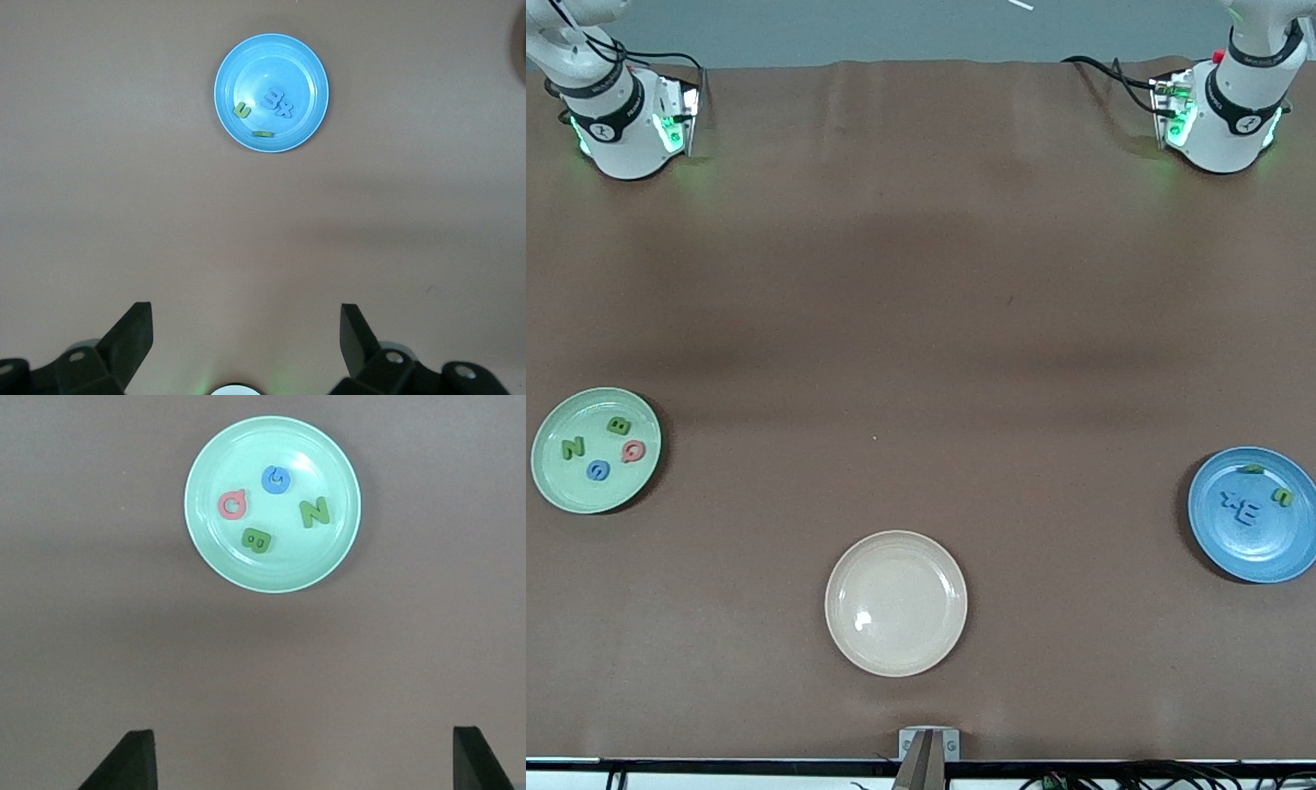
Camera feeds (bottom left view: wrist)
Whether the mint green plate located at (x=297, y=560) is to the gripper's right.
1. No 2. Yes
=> 1.
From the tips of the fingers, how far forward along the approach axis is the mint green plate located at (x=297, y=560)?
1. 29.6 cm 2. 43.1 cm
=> 2.
